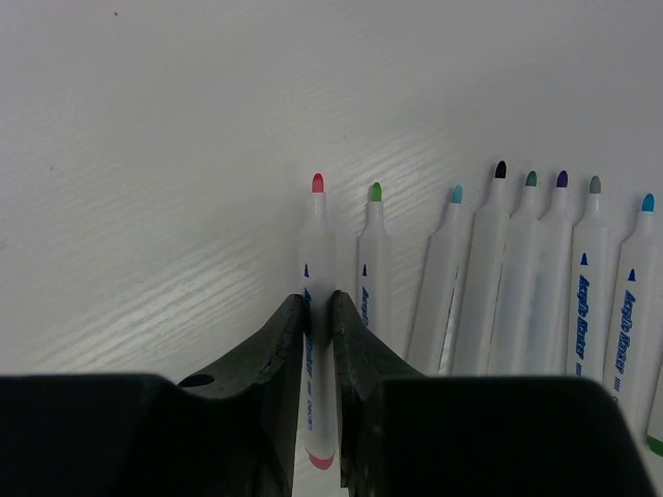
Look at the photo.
Q1. Let me know the depth of the point at (355, 176). (in centimeters) Use a full sentence.
A1. The z-distance from the camera to the point at (355, 176) is 16.5 centimetres.

Q2. Is it the point at (647, 293) or the point at (299, 311) that's closer to the camera? Use a full sentence.
A2. In the comparison between the point at (647, 293) and the point at (299, 311), the closer to the camera is the point at (299, 311).

Q3. Give the depth of the point at (578, 317) relative to the camera. (in centimeters) Use a full sentence.
A3. The picture puts the point at (578, 317) at a depth of 16.7 centimetres.

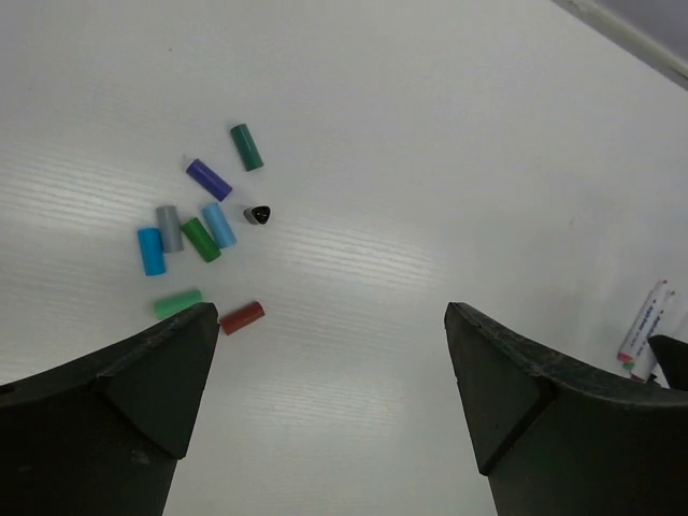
Q4. Let me know the depth of the point at (242, 417). (in centimeters) Use a full sentence.
A4. The z-distance from the camera to the point at (242, 417) is 30.4 centimetres.

Q5. Is it the point at (341, 462) or the point at (143, 360) that's closer to the camera? Use a full sentence.
A5. In the comparison between the point at (341, 462) and the point at (143, 360), the closer to the camera is the point at (143, 360).

Q6. Give the depth of the point at (570, 34) relative to the camera. (in centimeters) Use a full sentence.
A6. The picture puts the point at (570, 34) at a depth of 40.3 centimetres.

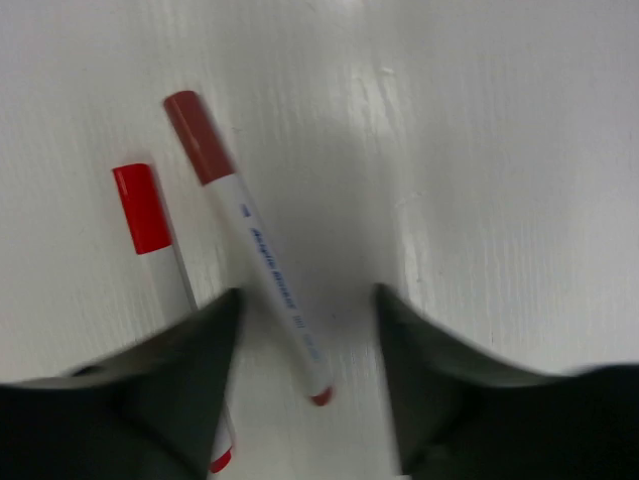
Q7. Let me know the depth of the point at (58, 133). (in centimeters) Use a full sentence.
A7. The z-distance from the camera to the point at (58, 133) is 13.5 centimetres.

Q8. Is it the point at (149, 25) or the point at (613, 271) that's closer to the camera? Use a full sentence.
A8. In the comparison between the point at (149, 25) and the point at (613, 271), the closer to the camera is the point at (149, 25).

Q9. Give the depth of the point at (168, 318) relative to the camera. (in centimeters) Use a full sentence.
A9. The picture puts the point at (168, 318) at a depth of 15.0 centimetres.

